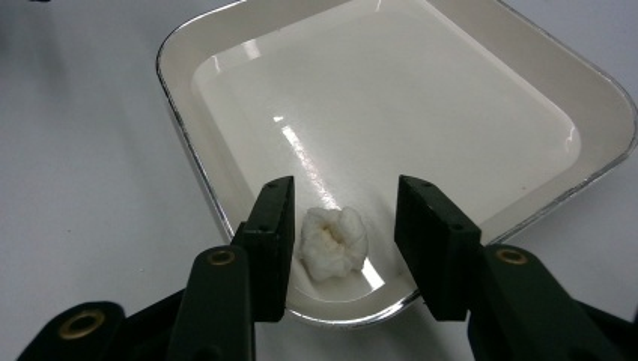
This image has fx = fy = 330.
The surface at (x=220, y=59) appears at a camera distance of 6.4 in.
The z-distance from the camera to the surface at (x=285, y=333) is 4.0 in.
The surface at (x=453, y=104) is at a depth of 5.6 in.
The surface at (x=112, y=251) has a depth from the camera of 4.6 in.
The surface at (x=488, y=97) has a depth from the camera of 5.6 in.
